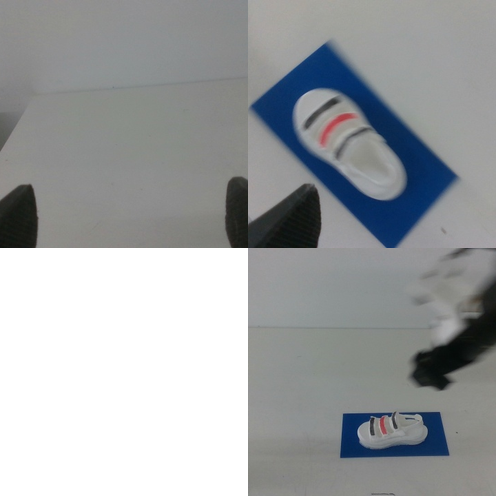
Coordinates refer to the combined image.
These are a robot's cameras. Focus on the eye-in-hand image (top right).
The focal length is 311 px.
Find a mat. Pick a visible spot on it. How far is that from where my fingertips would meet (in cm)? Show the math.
Where the fingertips would meet: at (412, 209), depth ≈ 11.9 cm
Mat: at (412, 165), depth ≈ 30.4 cm
Forward = object depth - fingertip depth = 30.4 - 11.9 = 18.5 cm
Right of the fingertips ≈ 1.1 cm
Down from the fingertips ≈ 0.7 cm
Total distance = √(forward² + right² + down²) = √(18.5² + 1.1² + 0.7²) = 18.5 cm
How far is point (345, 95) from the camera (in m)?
0.303
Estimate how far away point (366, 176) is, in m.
0.257
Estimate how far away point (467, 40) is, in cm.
33.2
